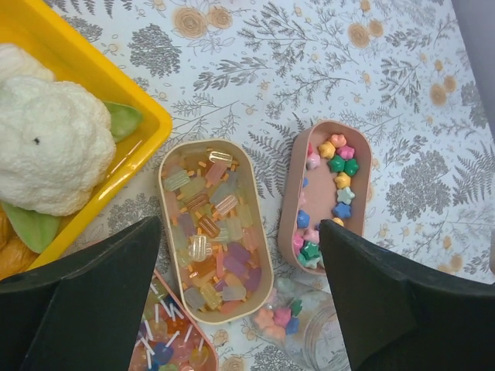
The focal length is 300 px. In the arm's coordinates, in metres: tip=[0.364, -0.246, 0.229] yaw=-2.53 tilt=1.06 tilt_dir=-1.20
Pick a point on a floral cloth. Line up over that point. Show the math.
Floral cloth: pixel (248, 73)
Where the gripper would land: (172, 227)
Error right in the image ≈ 0.092 m
Error up in the image ≈ 0.197 m
Image right, in the arm's axes = (cos(yaw), sin(yaw)) = (cos(-2.53), sin(-2.53)) = (-0.819, -0.574)
Image up, in the arm's axes = (-sin(yaw), cos(yaw)) = (0.574, -0.819)
Move = error right × image right + error up × image up = 0.092 × (-0.819, -0.574) + 0.197 × (0.574, -0.819) = (0.038, -0.214) m
New position = tip + move = (0.364, -0.246) + (0.038, -0.214) = (0.402, -0.460) m
Distance to move = √(0.038² + (-0.214)²) = 0.217 m
Lined up before moving (within 0.02 m)? 0.217 ≥ 0.02, so no
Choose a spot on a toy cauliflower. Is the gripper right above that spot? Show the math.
Toy cauliflower: pixel (57, 144)
Where the gripper would land: (172, 227)
Error right in the image ≈ -0.100 m
Error up in the image ≈ 0.061 m
Image right, in the arm's axes = (cos(yaw), sin(yaw)) = (cos(-2.53), sin(-2.53)) = (-0.819, -0.574)
Image up, in the arm's axes = (-sin(yaw), cos(yaw)) = (0.574, -0.819)
Move = error right × image right + error up × image up = -0.100 × (-0.819, -0.574) + 0.061 × (0.574, -0.819) = (0.117, 0.007) m
New position = tip + move = (0.364, -0.246) + (0.117, 0.007) = (0.481, -0.239) m
Distance to move = √(0.117² + 0.007²) = 0.117 m
Lined up (within 0.02 m)? 0.117 ≥ 0.02, so no
